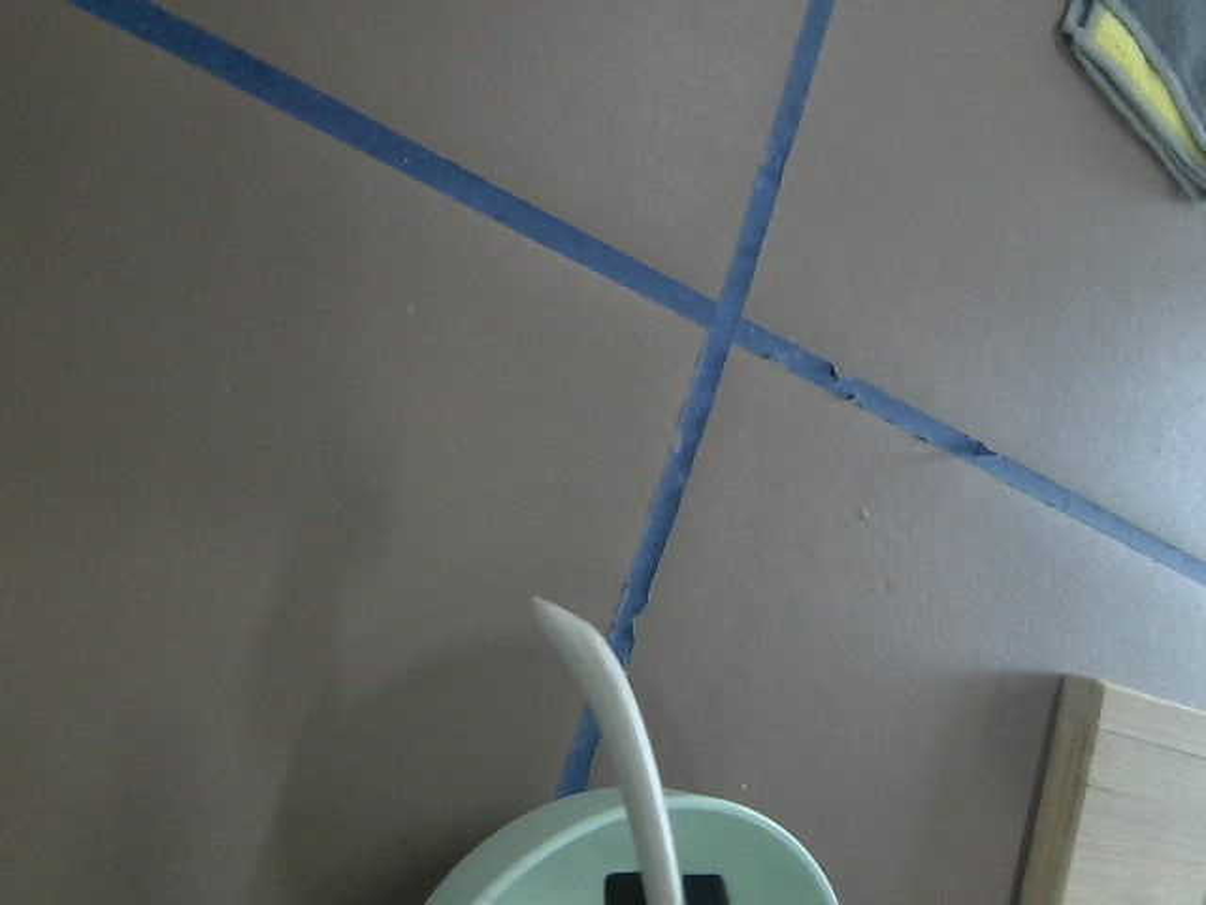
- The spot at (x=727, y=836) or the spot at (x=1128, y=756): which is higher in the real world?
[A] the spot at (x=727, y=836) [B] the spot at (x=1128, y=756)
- [A] the spot at (x=727, y=836)
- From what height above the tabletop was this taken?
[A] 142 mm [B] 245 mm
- [B] 245 mm
